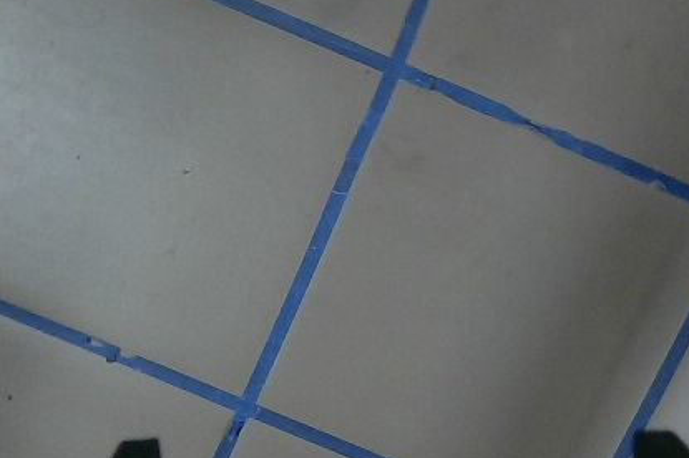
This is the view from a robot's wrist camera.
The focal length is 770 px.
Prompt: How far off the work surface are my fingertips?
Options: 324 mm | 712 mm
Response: 324 mm

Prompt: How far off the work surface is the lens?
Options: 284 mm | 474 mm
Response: 474 mm

